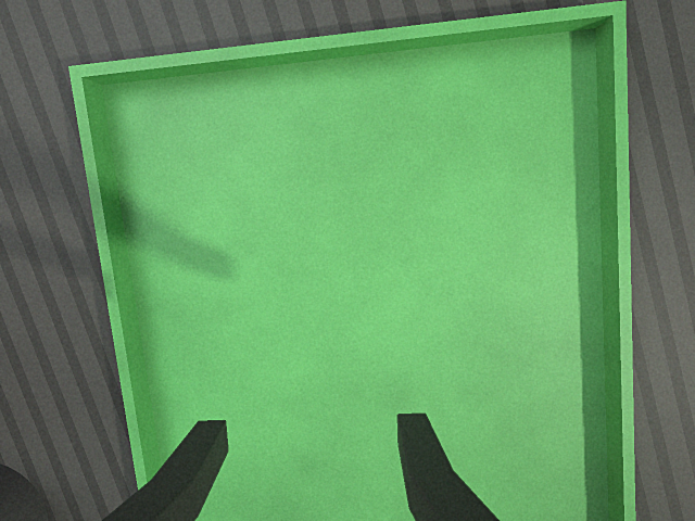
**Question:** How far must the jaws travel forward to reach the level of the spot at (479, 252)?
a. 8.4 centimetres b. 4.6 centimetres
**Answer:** a.

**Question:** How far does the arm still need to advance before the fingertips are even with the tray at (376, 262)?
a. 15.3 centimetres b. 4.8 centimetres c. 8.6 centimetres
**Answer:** c.

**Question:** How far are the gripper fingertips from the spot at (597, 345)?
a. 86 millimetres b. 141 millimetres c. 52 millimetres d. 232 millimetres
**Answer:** b.

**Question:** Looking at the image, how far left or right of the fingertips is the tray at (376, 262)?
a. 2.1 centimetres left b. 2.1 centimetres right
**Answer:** b.

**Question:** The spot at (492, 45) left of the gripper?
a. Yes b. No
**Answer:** b.

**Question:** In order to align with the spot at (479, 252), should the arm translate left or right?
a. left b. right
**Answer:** b.

